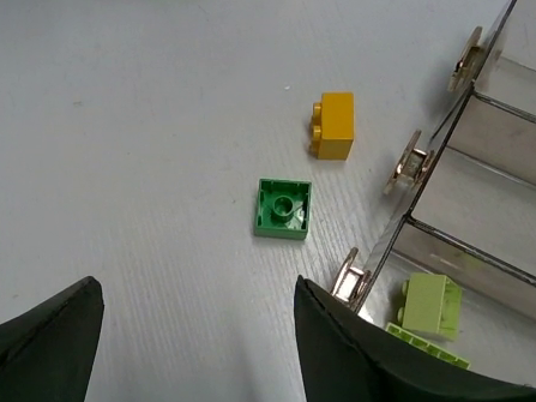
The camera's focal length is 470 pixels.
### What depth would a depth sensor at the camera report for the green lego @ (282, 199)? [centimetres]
Roughly 28.9 cm

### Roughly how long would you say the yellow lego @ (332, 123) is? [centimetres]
Roughly 4.1 cm

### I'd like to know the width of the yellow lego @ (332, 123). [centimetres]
Roughly 2.7 cm

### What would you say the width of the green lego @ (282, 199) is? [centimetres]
Roughly 3.2 cm

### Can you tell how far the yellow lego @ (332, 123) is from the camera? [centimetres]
Roughly 28.4 cm

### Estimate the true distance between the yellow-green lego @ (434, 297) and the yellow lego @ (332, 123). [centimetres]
Roughly 11.6 cm

